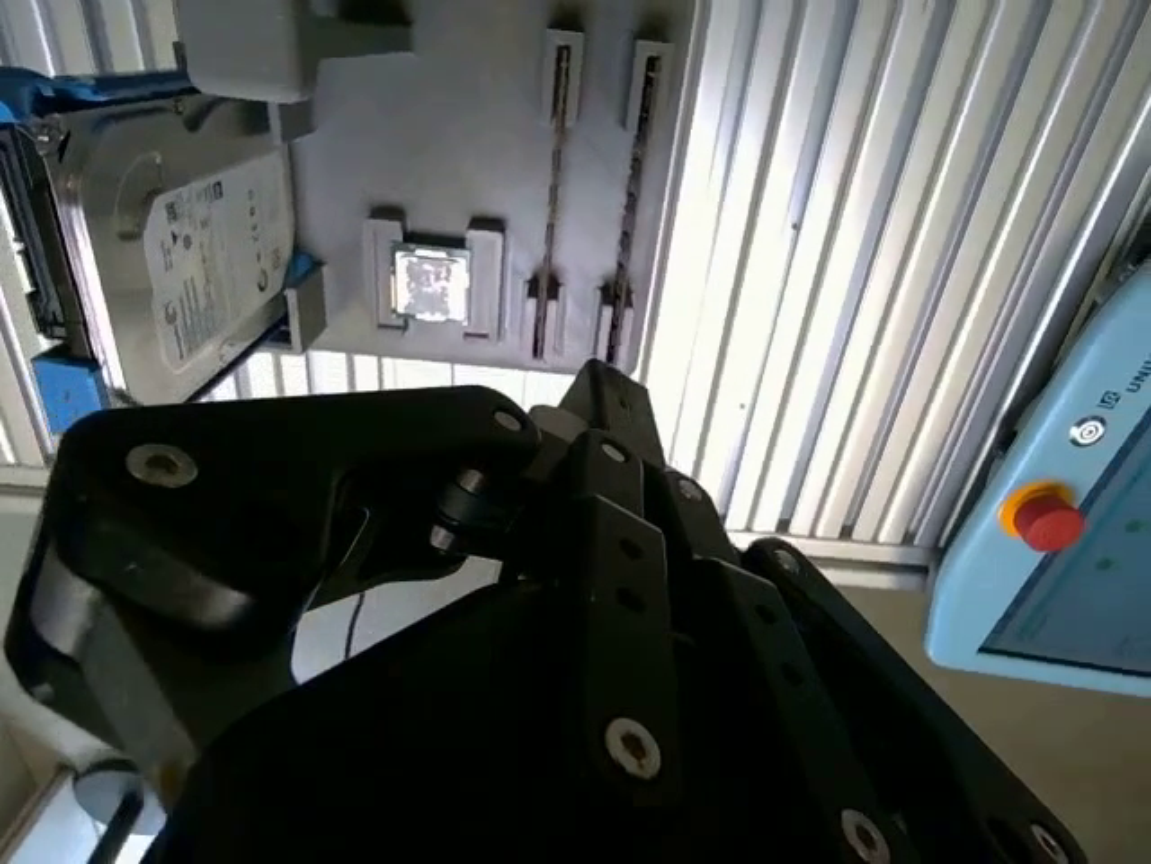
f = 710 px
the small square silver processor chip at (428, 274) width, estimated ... 3.6 centimetres
